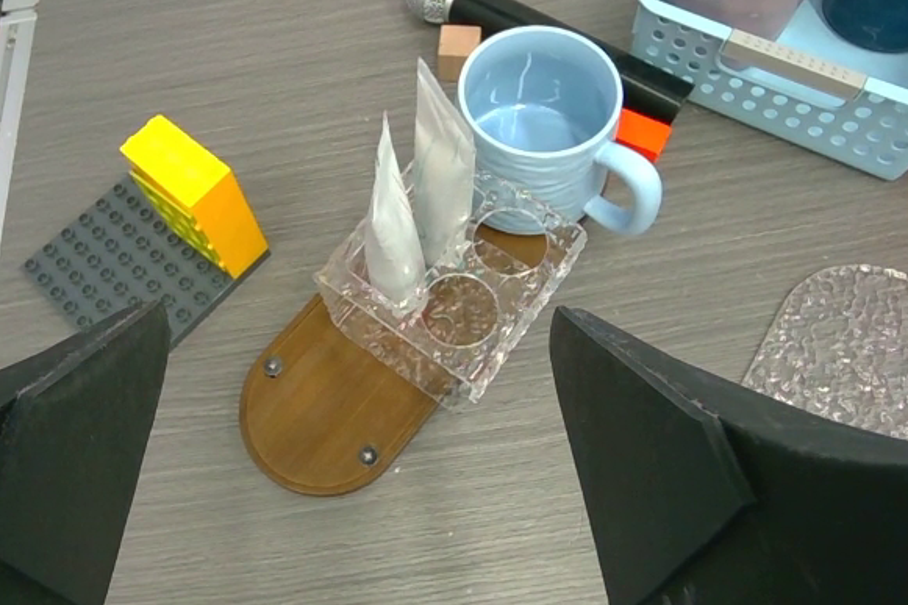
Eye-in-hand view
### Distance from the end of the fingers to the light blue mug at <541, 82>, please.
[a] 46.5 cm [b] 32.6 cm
b

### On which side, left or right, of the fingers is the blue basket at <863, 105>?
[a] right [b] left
a

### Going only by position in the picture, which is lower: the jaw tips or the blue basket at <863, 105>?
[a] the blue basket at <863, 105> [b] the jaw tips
b

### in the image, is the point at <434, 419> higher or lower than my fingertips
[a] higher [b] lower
b

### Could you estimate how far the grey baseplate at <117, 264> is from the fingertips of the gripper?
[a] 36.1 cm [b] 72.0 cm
a

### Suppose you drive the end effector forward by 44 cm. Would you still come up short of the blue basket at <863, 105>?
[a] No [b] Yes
a

